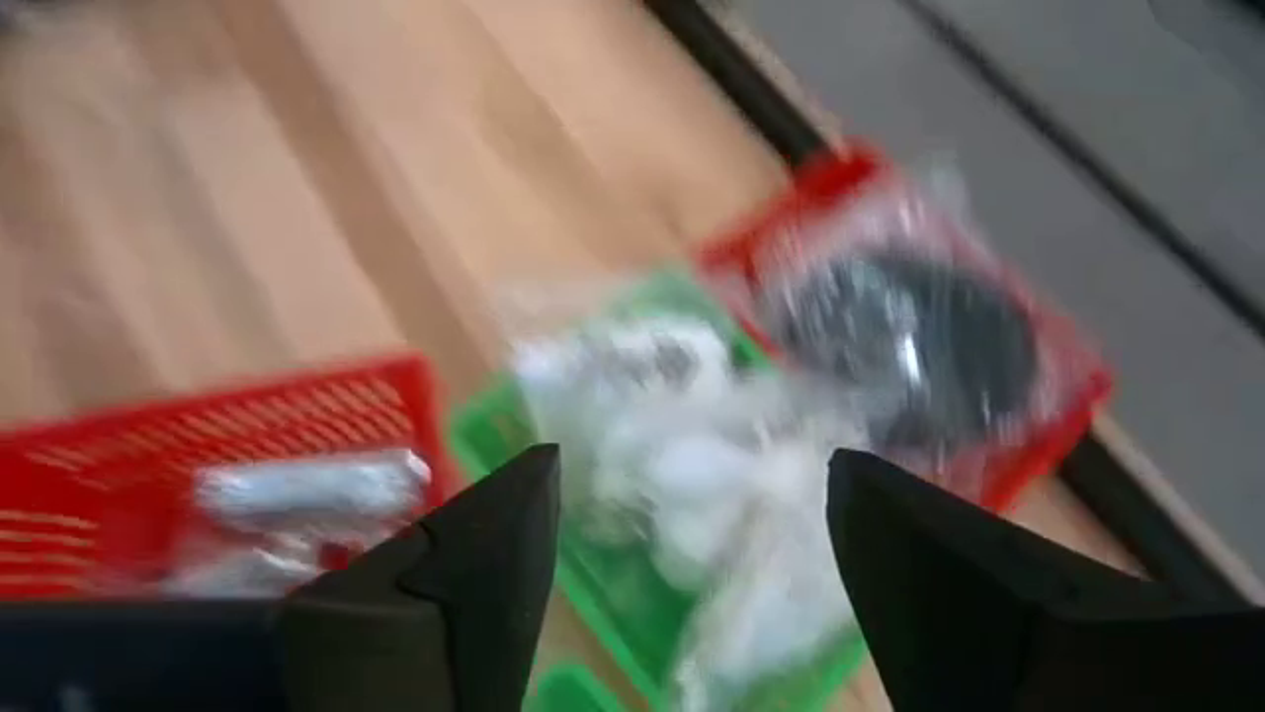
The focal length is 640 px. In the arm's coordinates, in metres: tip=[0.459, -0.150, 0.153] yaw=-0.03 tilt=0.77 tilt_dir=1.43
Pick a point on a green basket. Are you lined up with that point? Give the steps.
Green basket: pixel (635, 612)
Going straight down, the gripper lands at: (624, 554)
Gap right in the picture ≈ 0.004 m
Gap up in the picture ≈ -0.019 m
Picture right, in the arm's axes = (cos(yaw), sin(yaw)) = (cos(-0.03), sin(-0.03)) = (1.000, -0.030)
Picture up, in the arm's axes = (-sin(yaw), cos(yaw)) = (0.030, 1.000)
Move = gap right × picture right + gap up × picture up = 0.004 × (1.000, -0.030) + (-0.019) × (0.030, 1.000) = (0.003, -0.019) m
New position = tip + move = (0.459, -0.150) + (0.003, -0.019) = (0.462, -0.169) m
Distance to move = √(0.003² + (-0.019)²) = 0.019 m
Lined up (within 0.02 m)? 0.019 < 0.02, so yes
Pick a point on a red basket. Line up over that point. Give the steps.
Red basket: pixel (99, 467)
Going straight down, the gripper lands at: (624, 554)
Gap right in the picture ≈ -0.189 m
Gap up in the picture ≈ 0.028 m
Picture right, in the arm's axes = (cos(yaw), sin(yaw)) = (cos(-0.03), sin(-0.03)) = (1.000, -0.030)
Picture up, in the arm's axes = (-sin(yaw), cos(yaw)) = (0.030, 1.000)
Move = gap right × picture right + gap up × picture up = -0.189 × (1.000, -0.030) + 0.028 × (0.030, 1.000) = (-0.188, 0.034) m
New position = tip + move = (0.459, -0.150) + (-0.188, 0.034) = (0.271, -0.116) m
Distance to move = √((-0.188)² + 0.034²) = 0.191 m
Lined up before the move (within 0.02 m)? 0.191 ≥ 0.02, so no
